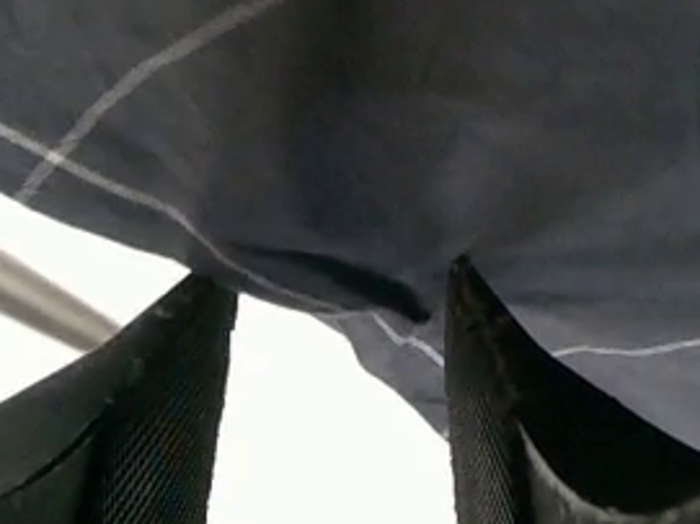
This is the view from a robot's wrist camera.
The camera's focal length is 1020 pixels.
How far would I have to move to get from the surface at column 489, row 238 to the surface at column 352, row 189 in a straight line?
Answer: 1.9 centimetres
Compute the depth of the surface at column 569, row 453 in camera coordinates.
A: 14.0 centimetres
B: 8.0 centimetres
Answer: B: 8.0 centimetres
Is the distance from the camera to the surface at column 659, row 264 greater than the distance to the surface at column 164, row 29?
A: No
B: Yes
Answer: B: Yes
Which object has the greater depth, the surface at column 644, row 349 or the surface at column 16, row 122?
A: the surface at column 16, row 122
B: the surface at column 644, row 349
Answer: B: the surface at column 644, row 349
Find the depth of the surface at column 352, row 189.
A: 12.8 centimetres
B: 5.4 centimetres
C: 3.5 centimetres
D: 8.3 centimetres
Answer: A: 12.8 centimetres
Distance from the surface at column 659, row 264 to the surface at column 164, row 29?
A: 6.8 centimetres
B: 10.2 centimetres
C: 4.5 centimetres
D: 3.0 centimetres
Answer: A: 6.8 centimetres
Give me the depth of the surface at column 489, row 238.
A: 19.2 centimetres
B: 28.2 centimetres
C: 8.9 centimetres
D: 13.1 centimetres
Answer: D: 13.1 centimetres
